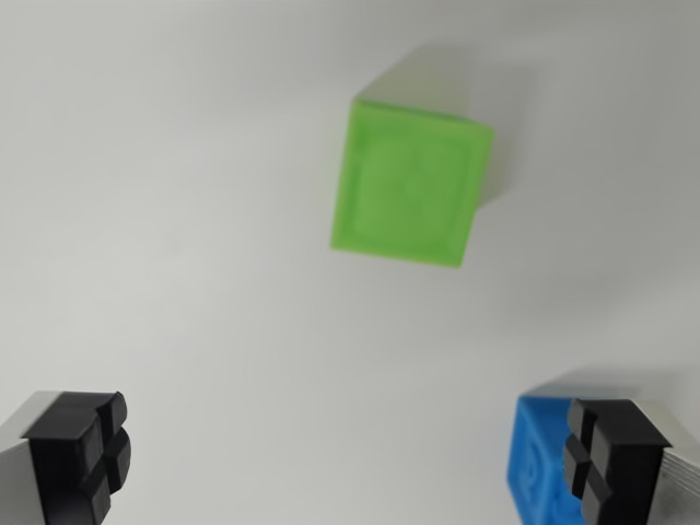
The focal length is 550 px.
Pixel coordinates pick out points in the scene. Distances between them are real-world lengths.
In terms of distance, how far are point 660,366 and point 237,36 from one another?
26.3 cm

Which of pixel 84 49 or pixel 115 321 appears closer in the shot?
pixel 84 49

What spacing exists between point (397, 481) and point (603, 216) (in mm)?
179

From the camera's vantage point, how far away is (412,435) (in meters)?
0.303

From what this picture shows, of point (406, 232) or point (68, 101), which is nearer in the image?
point (406, 232)

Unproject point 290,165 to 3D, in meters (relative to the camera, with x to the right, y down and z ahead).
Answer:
(-0.032, -0.046, 0.258)

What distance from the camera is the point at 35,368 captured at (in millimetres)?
289

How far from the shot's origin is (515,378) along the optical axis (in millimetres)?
292

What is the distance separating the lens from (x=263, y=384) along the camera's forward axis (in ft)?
0.959

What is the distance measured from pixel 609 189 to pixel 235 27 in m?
0.185

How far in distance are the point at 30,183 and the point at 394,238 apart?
0.575ft

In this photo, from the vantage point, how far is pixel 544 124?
0.253 m

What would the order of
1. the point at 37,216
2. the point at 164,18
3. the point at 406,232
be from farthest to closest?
the point at 37,216 → the point at 164,18 → the point at 406,232

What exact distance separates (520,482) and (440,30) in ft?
0.733

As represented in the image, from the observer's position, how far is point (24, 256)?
0.271 m

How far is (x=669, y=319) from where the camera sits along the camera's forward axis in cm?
28.2

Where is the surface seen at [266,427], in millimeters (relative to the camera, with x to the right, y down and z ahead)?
(-50, 88, 300)

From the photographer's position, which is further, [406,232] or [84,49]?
[84,49]

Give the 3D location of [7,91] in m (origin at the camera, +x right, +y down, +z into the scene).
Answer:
(-0.157, -0.077, 0.248)

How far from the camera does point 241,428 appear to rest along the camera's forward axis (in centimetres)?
30.0

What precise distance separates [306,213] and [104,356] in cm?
13.0

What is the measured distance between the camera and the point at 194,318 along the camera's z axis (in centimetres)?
28.1

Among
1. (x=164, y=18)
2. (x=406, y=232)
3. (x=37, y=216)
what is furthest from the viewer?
(x=37, y=216)
